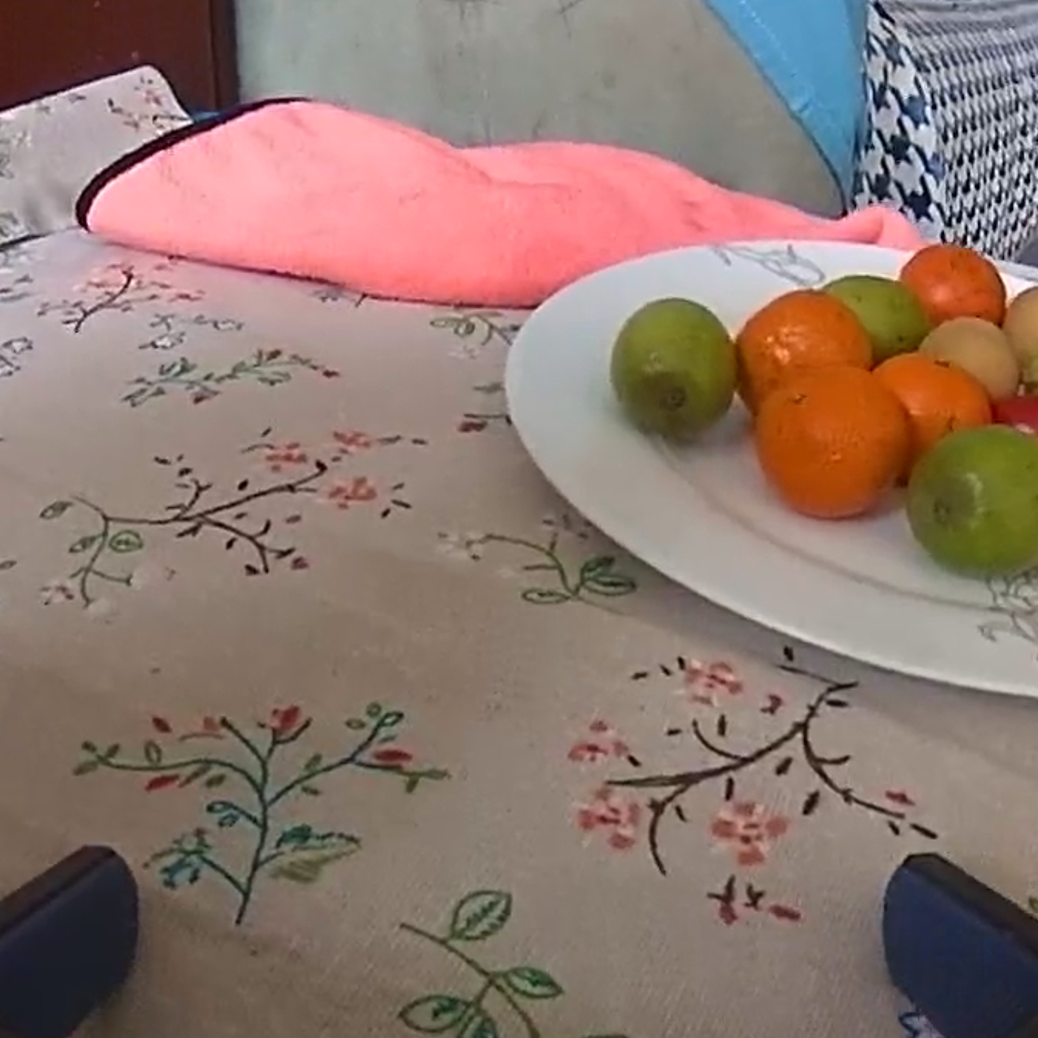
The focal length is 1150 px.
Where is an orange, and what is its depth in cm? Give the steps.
Location: (829, 430)
Edge pixels: (810, 369), (858, 514)
Apparent size = √((858 − 810)² + (514 − 369)²) = 153 px
Real size ≈ 3.1 cm
Depth = focal length × real size / apparent size = 1150 × 3.1 / 153 = 23.3 cm
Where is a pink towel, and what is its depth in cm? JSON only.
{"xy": [298, 187], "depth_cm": 36.1}
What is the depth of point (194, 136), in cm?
37.1
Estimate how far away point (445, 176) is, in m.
0.358
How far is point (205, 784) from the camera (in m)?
0.177
